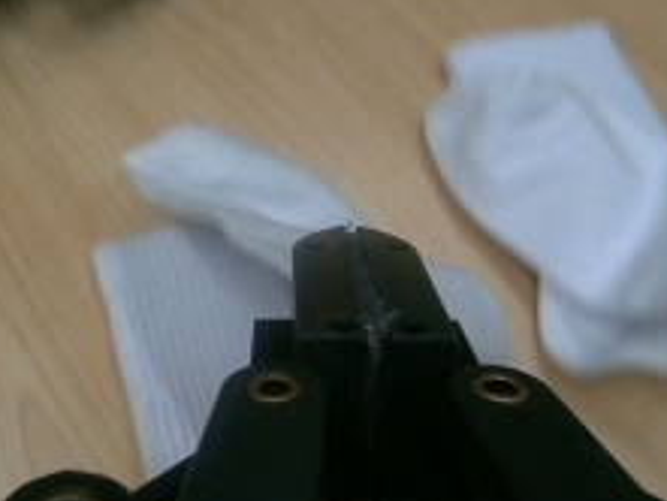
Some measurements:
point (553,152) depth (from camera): 8.7 in
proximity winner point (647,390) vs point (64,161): Point (647,390)
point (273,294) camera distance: 7.9 in
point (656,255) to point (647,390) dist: 1.6 in
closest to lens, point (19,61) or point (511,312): Point (511,312)
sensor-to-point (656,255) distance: 8.0 in
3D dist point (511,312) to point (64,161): 6.4 in
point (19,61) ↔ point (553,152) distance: 8.1 in
